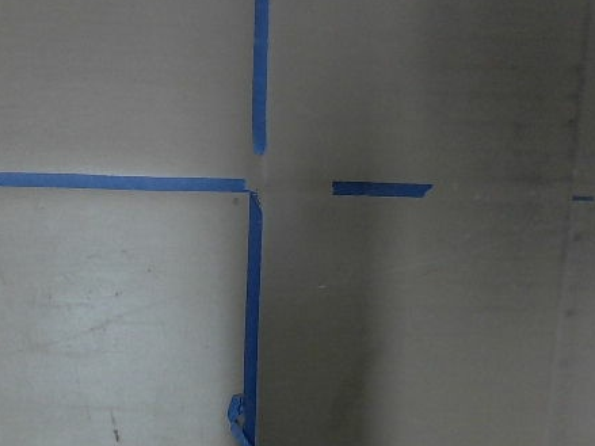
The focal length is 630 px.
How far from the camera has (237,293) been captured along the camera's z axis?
1.531ft

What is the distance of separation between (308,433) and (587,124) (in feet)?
1.03

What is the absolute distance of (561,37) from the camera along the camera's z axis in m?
0.47

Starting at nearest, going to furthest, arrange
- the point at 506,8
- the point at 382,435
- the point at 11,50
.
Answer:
the point at 11,50 → the point at 506,8 → the point at 382,435

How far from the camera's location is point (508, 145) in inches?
18.72

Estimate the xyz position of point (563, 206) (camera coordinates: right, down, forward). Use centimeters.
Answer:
(20.0, -1.2, 48.6)

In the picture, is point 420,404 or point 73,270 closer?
point 73,270

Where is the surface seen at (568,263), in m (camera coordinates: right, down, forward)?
(0.207, 0.031, 0.492)

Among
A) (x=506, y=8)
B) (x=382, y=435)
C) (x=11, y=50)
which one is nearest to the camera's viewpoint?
(x=11, y=50)

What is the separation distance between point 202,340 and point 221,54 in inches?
8.28

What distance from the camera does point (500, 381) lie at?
19.59 inches

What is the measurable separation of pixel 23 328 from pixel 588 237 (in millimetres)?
432

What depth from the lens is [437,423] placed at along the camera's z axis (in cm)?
49.6

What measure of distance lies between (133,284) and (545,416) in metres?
0.34

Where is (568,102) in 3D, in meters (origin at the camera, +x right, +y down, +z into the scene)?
(0.199, -0.089, 0.477)

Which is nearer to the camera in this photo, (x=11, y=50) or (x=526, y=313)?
(x=11, y=50)

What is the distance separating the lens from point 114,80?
43.9cm

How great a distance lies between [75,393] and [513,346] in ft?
1.11

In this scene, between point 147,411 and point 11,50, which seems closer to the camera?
point 11,50

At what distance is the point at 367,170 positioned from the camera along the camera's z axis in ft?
1.53

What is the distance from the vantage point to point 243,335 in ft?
1.55

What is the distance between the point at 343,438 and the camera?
0.49 meters

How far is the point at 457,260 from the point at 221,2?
25.6 centimetres
